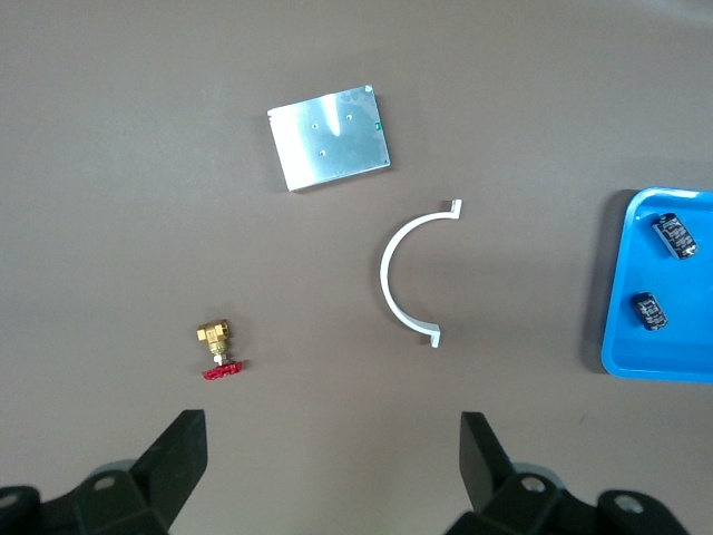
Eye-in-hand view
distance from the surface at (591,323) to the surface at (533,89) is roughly 34 centimeters
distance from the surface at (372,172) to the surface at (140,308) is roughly 36 centimeters
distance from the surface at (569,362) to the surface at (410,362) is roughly 23 centimeters
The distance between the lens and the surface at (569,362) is 62 centimeters.
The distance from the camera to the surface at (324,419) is 62 centimeters.
